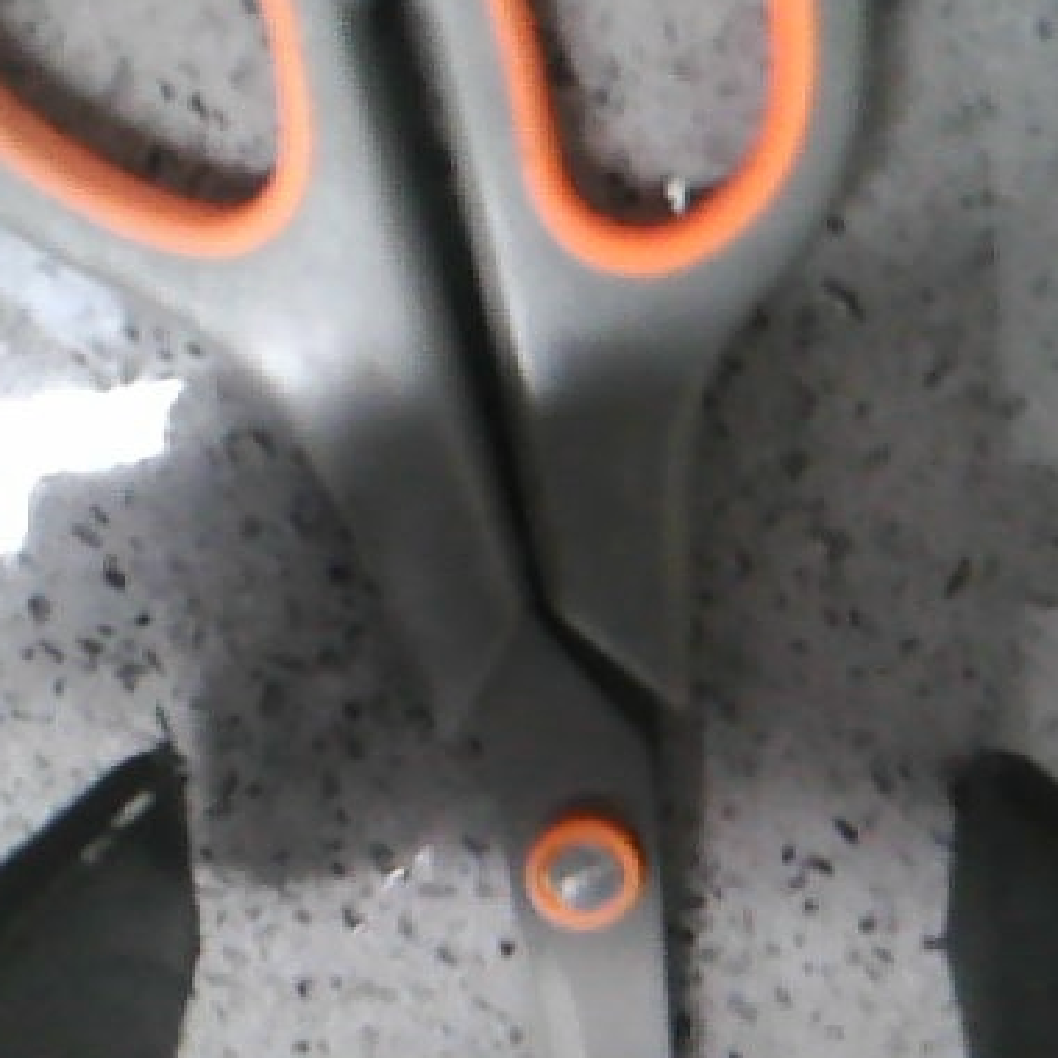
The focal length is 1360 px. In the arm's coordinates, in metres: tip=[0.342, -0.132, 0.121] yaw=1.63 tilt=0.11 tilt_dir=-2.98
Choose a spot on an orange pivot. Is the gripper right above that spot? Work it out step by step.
Orange pivot: at (586, 870)
Going straight down, the gripper lands at: (597, 822)
Offset right in the picture ≈ -0.001 m
Offset up in the picture ≈ -0.005 m
Picture right, in the arm's axes = (cos(yaw), sin(yaw)) = (cos(1.63), sin(1.63)) = (-0.059, 0.998)
Picture up, in the arm's axes = (-sin(yaw), cos(yaw)) = (-0.998, -0.059)
Move = offset right × picture right + offset up × picture up = -0.001 × (-0.059, 0.998) + (-0.005) × (-0.998, -0.059) = (0.005, -0.001) m
Goal = tip + move = (0.342, -0.132) + (0.005, -0.001) = (0.347, -0.133) m
Distance to move = √(0.005² + (-0.001)²) = 0.005 m
Lined up (within 0.02 m)? 0.005 < 0.02, so yes
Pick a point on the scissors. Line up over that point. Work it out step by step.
Scissors: at (499, 399)
Going straight down, the gripper lands at: (597, 822)
Offset right in the picture ≈ -0.008 m
Offset up in the picture ≈ 0.039 m
Picture right, in the arm's axes = (cos(yaw), sin(yaw)) = (cos(1.63), sin(1.63)) = (-0.059, 0.998)
Picture up, in the arm's axes = (-sin(yaw), cos(yaw)) = (-0.998, -0.059)
Move = offset right × picture right + offset up × picture up = -0.008 × (-0.059, 0.998) + 0.039 × (-0.998, -0.059) = (-0.038, -0.010) m
Goal = tip + move = (0.342, -0.132) + (-0.038, -0.010) = (0.304, -0.142) m
Distance to move = √((-0.038)² + (-0.010)²) = 0.039 m
Already lined up (within 0.02 m)? 0.039 ≥ 0.02, so no
